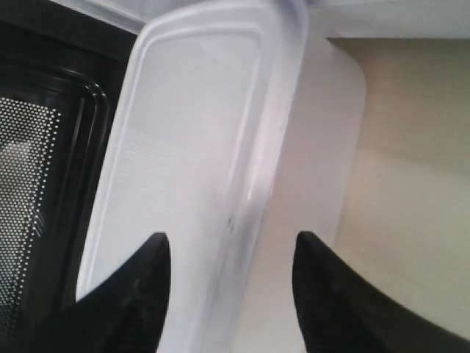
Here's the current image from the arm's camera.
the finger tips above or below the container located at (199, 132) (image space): below
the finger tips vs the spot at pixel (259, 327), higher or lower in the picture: higher
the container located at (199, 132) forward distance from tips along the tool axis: 5.8 cm
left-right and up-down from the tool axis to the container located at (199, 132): 1.4 cm to the left; 2.7 cm up
